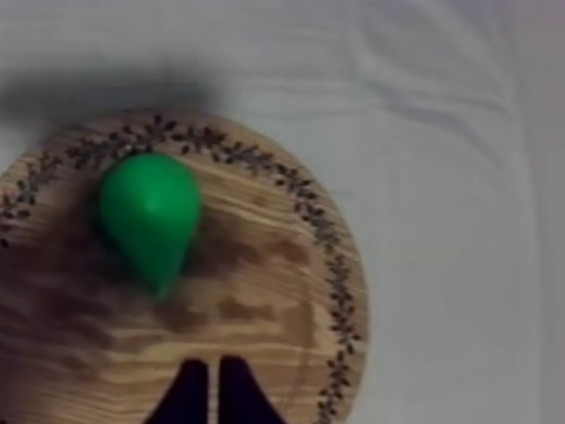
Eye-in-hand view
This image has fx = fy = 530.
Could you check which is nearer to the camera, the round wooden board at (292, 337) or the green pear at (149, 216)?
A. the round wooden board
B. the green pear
B
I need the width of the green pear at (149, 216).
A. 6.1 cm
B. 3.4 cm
A
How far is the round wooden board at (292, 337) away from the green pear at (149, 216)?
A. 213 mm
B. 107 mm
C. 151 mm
C
